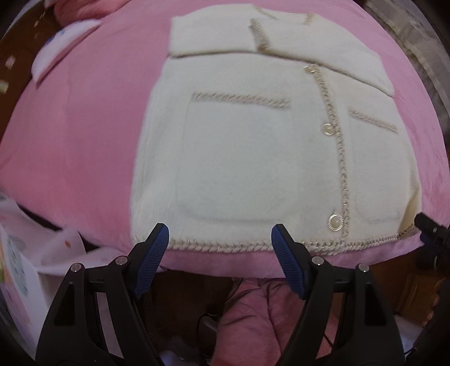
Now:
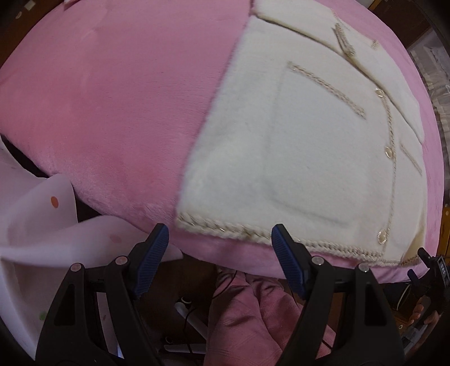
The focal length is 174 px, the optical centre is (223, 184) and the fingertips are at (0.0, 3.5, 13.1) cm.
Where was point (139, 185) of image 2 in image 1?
[112, 224]
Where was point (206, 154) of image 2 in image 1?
[139, 195]
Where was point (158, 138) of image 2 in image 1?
[113, 192]
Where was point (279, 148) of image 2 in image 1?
[187, 175]
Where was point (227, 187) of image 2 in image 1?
[153, 215]
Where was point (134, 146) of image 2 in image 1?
[103, 200]
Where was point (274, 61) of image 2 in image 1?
[179, 101]
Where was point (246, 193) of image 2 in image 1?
[167, 215]
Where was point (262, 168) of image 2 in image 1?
[175, 195]
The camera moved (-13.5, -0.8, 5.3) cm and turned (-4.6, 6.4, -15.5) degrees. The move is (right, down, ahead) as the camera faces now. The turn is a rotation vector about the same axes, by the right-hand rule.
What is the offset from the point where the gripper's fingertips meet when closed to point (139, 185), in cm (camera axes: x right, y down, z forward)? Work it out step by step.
Match in image 1: (112, 224)
Lens distortion: too large to triangulate
Depth ≈ 17.4 cm
Right of the camera ≈ -9.2 cm
Down from the camera ≈ 0.2 cm
Offset = (right, down, depth) − fingertips = (-9.2, 0.2, 17.4) − (0.0, 3.5, 13.1) = (-9.2, -3.3, 4.3) cm
Between the fingers? no
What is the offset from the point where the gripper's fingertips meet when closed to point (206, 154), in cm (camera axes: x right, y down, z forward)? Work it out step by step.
Match in image 1: (139, 195)
Lens distortion: too large to triangulate
Depth ≈ 17.7 cm
Right of the camera = (x − centre x) × depth ÷ focal length = (206 − 223) × 17.7 ÷ 174 = -1.7 cm
Down from the camera = (y − centre y) × depth ÷ focal length = (154 − 184) × 17.7 ÷ 174 = -3.1 cm
Offset = (right, down, depth) − fingertips = (-1.7, -3.1, 17.7) − (0.0, 3.5, 13.1) = (-1.7, -6.6, 4.6) cm
Between the fingers? no
